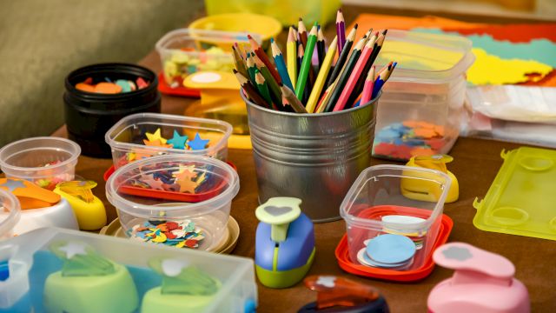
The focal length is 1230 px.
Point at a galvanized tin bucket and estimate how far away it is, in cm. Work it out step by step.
Location: (310, 154)
Endpoints: (254, 156), (369, 152)
Apparent size = √((369 - 254)² + (156 - 152)²) = 115 px
Actual size ≈ 10.1 cm
Depth = focal length · actual size / apparent size = 1230 · 10.1 / 115 = 108.0 cm
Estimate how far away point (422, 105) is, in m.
1.225
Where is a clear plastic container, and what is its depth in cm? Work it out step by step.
Location: (174, 196)
Endpoints: (106, 193), (231, 198)
Apparent size = √((231 - 106)² + (198 - 193)²) = 125 px
Actual size ≈ 11.4 cm
Depth = focal length · actual size / apparent size = 1230 · 11.4 / 125 = 112.2 cm
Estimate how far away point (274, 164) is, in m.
1.092
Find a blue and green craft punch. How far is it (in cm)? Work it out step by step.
Location: (283, 243)
Endpoints: (282, 287), (284, 196)
Apparent size = √((284 - 282)² + (287 - 196)²) = 91 px
Actual size ≈ 7.4 cm
Depth = focal length · actual size / apparent size = 1230 · 7.4 / 91 = 100.0 cm
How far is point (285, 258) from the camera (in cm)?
100.4
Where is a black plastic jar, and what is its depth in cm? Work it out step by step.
Location: (105, 105)
Endpoints: (68, 133), (149, 69)
Apparent size = √((149 - 68)² + (133 - 69)²) = 103 px
Actual size ≈ 10.3 cm
Depth = focal length · actual size / apparent size = 1230 · 10.3 / 103 = 123.0 cm
